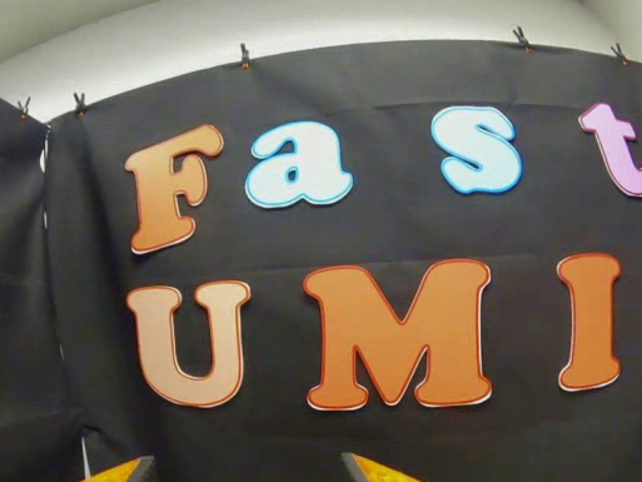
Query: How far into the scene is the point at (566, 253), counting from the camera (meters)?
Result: about 0.724 meters
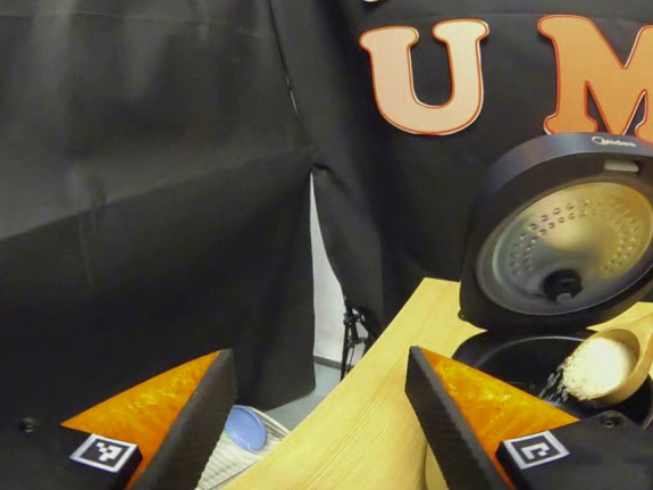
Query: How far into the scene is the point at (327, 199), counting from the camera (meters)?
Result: about 1.116 meters
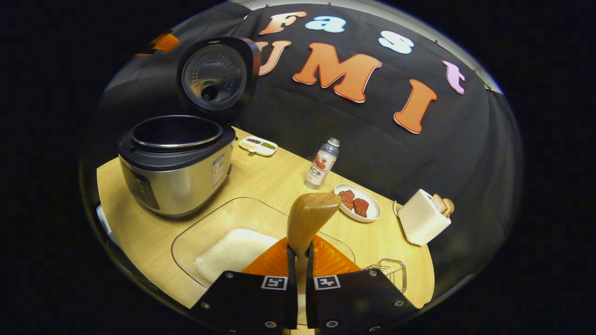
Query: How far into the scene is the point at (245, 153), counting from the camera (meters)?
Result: about 0.611 meters
